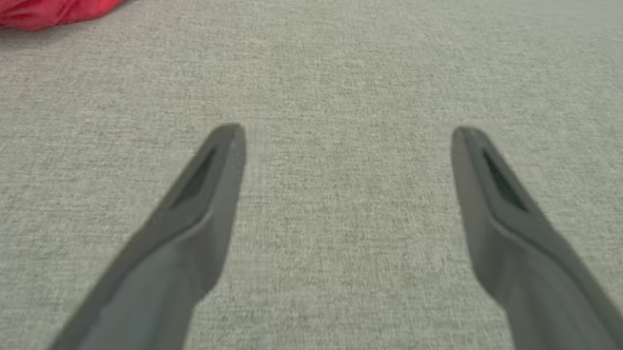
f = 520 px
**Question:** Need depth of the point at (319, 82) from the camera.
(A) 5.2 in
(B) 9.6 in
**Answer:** B

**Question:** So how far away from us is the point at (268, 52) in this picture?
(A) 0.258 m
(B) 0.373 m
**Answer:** A

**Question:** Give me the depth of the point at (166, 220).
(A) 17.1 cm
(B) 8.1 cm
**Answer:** B

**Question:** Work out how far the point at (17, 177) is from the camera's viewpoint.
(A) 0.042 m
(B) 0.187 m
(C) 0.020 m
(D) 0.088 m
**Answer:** B

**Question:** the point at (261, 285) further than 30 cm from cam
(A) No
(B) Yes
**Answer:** A

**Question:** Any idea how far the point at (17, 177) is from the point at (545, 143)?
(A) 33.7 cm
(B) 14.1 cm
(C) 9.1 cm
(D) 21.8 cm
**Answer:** D

